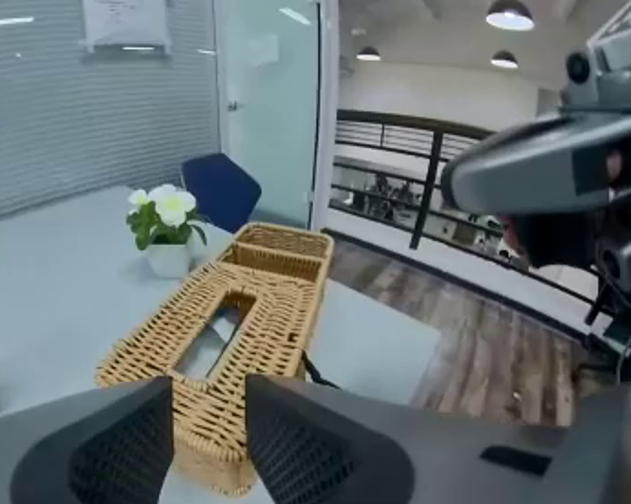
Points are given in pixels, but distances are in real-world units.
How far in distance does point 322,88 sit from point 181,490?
2.044 m

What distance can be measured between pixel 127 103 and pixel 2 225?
0.594m

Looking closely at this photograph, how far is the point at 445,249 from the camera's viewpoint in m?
2.027

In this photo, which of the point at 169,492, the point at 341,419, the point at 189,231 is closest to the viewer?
the point at 341,419

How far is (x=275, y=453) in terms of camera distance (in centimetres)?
9.1

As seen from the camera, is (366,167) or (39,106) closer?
(39,106)

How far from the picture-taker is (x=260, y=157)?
6.645ft

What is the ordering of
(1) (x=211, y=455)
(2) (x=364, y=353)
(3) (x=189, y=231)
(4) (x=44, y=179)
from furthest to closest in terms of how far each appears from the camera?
(4) (x=44, y=179)
(3) (x=189, y=231)
(2) (x=364, y=353)
(1) (x=211, y=455)

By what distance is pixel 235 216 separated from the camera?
1.050 m

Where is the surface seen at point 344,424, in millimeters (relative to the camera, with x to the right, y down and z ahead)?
(10, 45, 70)

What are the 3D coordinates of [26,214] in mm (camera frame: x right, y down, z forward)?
(-839, -114, 515)

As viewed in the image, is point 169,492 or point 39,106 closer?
point 169,492

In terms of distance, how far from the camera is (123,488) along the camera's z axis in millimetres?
57

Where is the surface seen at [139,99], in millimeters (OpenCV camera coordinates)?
(-583, -563, 762)

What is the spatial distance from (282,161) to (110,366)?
79.46 inches

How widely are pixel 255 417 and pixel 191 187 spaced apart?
90.5cm

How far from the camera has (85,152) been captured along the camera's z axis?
65.1 centimetres

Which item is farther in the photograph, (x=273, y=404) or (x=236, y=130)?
(x=236, y=130)

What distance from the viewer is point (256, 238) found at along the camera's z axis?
0.412 m

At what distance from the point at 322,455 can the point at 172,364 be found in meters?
0.143

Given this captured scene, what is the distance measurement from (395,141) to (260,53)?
3.822 feet

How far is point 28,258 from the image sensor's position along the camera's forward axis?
1.154ft

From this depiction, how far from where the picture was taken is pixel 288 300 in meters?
0.257
